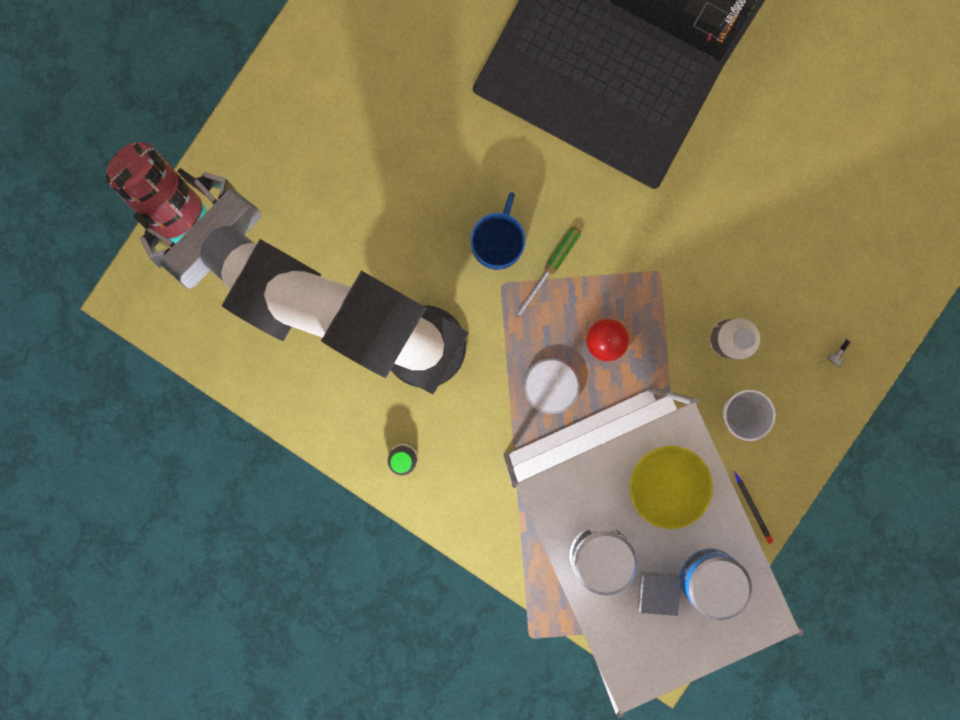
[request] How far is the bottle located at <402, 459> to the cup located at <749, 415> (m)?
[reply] 0.54 meters.
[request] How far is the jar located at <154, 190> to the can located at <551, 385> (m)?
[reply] 0.66 meters.
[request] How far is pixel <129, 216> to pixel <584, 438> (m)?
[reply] 1.46 meters.
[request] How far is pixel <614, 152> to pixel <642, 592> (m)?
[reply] 0.89 meters.
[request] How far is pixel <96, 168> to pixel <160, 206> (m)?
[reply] 1.10 meters.
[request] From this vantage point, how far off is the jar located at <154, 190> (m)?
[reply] 2.95 meters.
